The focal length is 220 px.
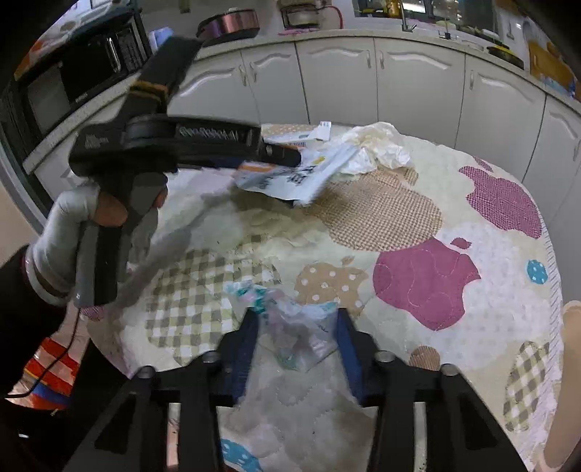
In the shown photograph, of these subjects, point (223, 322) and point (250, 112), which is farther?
point (250, 112)

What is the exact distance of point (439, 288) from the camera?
0.131 meters

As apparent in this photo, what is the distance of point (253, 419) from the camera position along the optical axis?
105 millimetres

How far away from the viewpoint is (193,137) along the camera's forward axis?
10.3 centimetres

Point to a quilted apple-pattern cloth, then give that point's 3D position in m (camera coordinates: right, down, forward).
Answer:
(417, 275), at (0.089, 0.013, 0.141)

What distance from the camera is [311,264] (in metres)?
0.164

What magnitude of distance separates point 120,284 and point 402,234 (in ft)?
0.914

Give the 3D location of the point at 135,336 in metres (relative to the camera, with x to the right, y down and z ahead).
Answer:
(-0.133, 0.066, 0.148)

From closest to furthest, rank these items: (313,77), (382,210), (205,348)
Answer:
(205,348) < (382,210) < (313,77)

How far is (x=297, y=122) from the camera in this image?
1.200 m

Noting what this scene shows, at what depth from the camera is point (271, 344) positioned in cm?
12.6

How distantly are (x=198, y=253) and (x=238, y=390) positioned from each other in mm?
149

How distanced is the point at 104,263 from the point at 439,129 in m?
1.355

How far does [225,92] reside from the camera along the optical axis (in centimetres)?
71.1

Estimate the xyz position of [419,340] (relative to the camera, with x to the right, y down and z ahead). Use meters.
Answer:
(0.078, 0.050, 0.115)

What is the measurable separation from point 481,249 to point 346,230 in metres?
0.123

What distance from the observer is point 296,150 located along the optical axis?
0.579ft

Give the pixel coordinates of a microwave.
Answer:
(84,76)

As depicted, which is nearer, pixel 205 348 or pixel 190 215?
pixel 205 348
